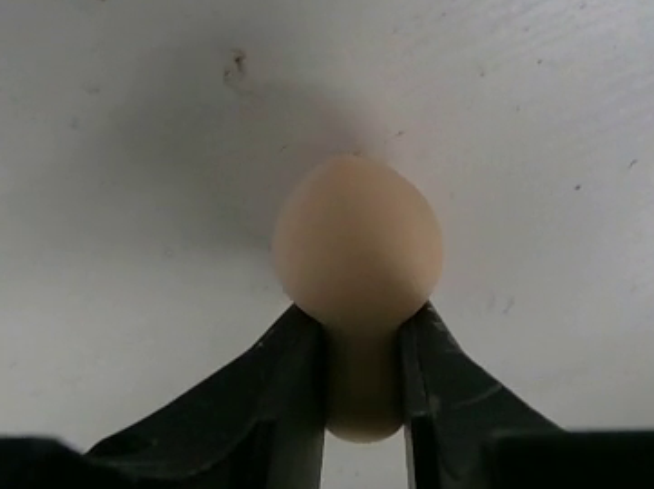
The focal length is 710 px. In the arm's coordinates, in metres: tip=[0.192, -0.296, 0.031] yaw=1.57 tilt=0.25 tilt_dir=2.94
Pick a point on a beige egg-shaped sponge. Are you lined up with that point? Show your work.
Beige egg-shaped sponge: at (357, 249)
Where the gripper would land: (361, 308)
Error right in the image ≈ 0.000 m
Error up in the image ≈ 0.026 m
Image right, in the arm's axes = (cos(yaw), sin(yaw)) = (cos(1.57), sin(1.57)) = (0.001, 1.000)
Image up, in the arm's axes = (-sin(yaw), cos(yaw)) = (-1.000, 0.001)
Move = error right × image right + error up × image up = 0.000 × (0.001, 1.000) + 0.026 × (-1.000, 0.001) = (-0.026, 0.000) m
New position = tip + move = (0.192, -0.296) + (-0.026, 0.000) = (0.166, -0.296) m
Distance to move = √((-0.026)² + 0.000²) = 0.026 m
Lined up (within 0.02 m)? 0.026 ≥ 0.02, so no
